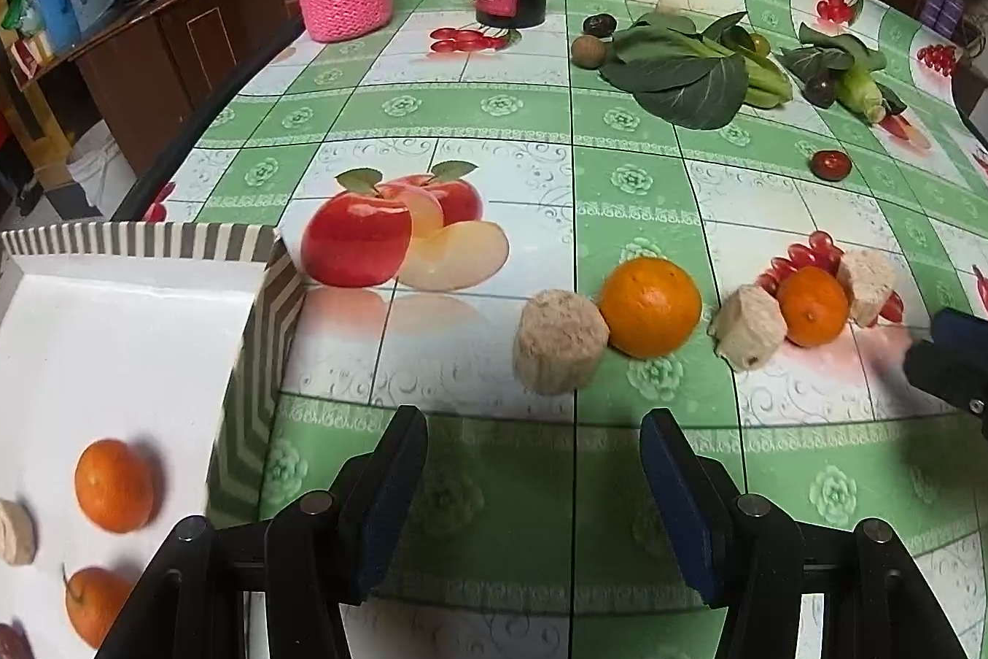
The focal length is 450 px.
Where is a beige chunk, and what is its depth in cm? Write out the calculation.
Position in the image: (563, 336)
Edge pixels: (547, 395), (573, 292)
Span in the image = sqrt((573 - 547)^2 + (395 - 292)^2) = 106 px
Real span: about 3.4 cm
Distance = focal length * real span / span in the image = 450 * 3.4 / 106 = 14.4 cm
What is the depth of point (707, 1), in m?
0.361
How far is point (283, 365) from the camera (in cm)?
14.2
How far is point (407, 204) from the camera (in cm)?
19.0
